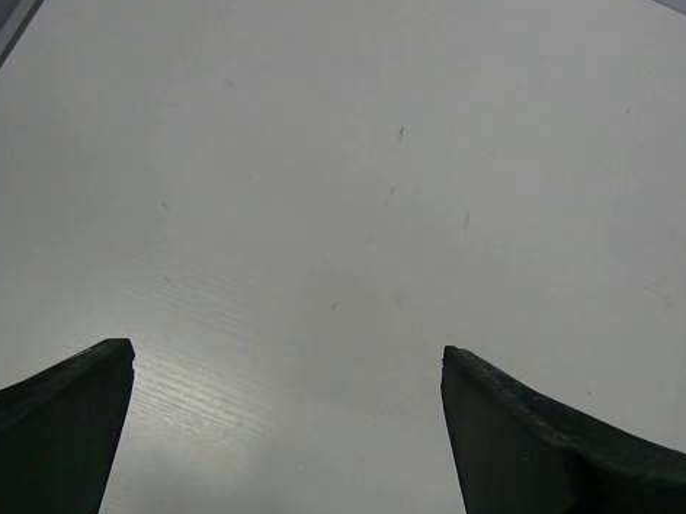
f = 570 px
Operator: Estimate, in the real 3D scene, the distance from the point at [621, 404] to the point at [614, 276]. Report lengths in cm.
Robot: My estimate is 10.3cm.
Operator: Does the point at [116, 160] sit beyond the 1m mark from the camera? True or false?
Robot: false
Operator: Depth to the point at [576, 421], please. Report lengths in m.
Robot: Estimated at 0.094m.
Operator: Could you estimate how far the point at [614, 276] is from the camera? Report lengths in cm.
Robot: It's 47.5cm away.
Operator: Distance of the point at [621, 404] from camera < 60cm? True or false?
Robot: true
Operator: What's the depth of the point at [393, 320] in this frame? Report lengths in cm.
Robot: Close to 41.5cm.
